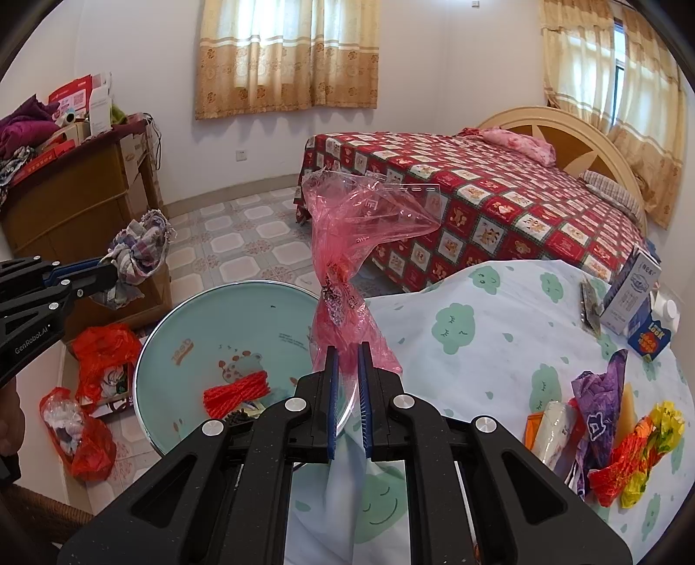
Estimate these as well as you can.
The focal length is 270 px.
**Which one is deeper in the image, the cloud-print cloth at (478, 322) or the twisted pink plastic bag at (348, 261)?**
The cloud-print cloth.

**I want to know how far point (415, 285) is from the camera. In cm, please.**
94.5 centimeters.

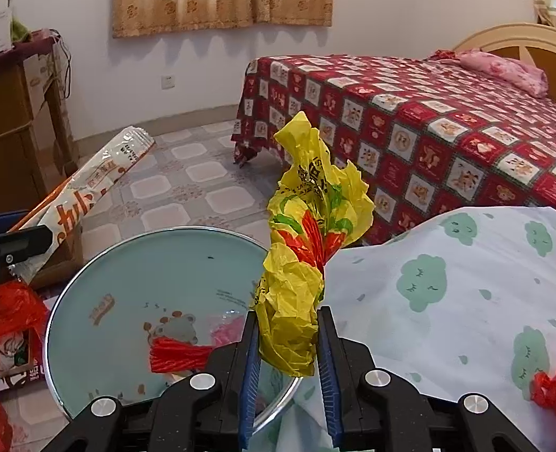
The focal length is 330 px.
**Which one is deeper in the image, the basin at (162, 272) or the crumpled yellow plastic bag at (307, 250)?**
The basin.

**I want to know how far point (148, 173) is from the camera. In cm, please.**
162.9 centimeters.

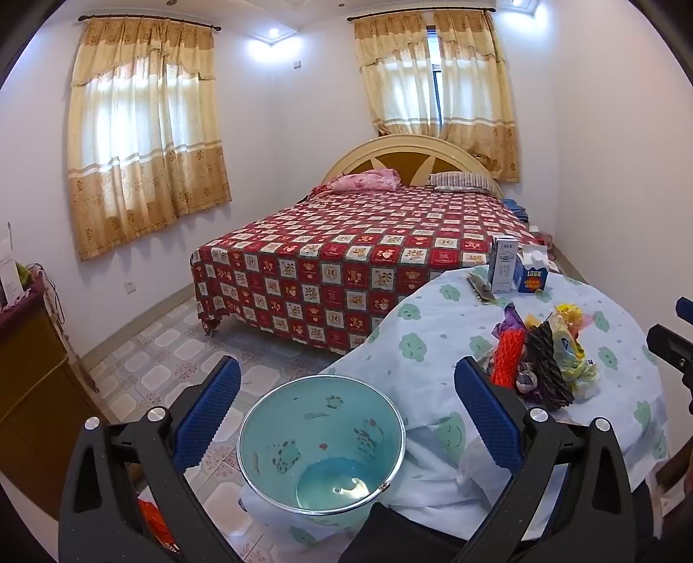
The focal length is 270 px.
**Which one is deeper in the image, point (413, 184) or the empty teal bin at (321, 446)?**
Point (413, 184).

**I want to know how far point (362, 217) is from the camera. In cm, please.**
140.3 centimeters.

